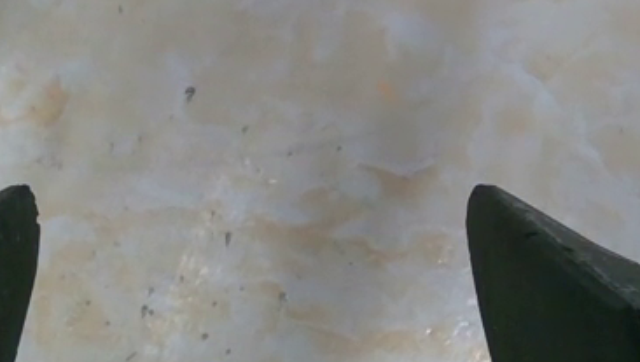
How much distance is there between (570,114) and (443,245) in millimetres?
66

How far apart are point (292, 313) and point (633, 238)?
123mm

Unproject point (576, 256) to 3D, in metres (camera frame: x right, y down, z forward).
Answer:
(0.034, 0.010, 0.105)

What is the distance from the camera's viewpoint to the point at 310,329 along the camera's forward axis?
0.928 feet

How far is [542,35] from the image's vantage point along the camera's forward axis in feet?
0.910

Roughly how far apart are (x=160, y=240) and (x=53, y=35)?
92 millimetres

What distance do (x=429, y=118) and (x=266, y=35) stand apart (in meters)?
0.069

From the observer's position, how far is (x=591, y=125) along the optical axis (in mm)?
276

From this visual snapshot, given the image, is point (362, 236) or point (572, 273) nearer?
point (572, 273)

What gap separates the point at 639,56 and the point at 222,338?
182mm

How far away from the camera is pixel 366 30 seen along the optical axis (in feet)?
0.926

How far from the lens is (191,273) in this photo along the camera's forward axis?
0.286 meters

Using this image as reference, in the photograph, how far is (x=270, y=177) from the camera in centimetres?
28.4

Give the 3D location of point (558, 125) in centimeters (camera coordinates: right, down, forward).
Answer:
(8.5, -2.1, 27.7)

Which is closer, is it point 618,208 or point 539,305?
point 539,305

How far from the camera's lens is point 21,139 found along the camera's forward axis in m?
0.293

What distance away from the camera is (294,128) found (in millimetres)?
284

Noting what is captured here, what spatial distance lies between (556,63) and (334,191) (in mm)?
93

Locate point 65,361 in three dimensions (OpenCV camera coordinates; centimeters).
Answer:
(-9.7, 6.8, 29.0)

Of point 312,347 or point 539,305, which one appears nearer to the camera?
point 539,305

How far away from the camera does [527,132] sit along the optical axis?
27.7cm
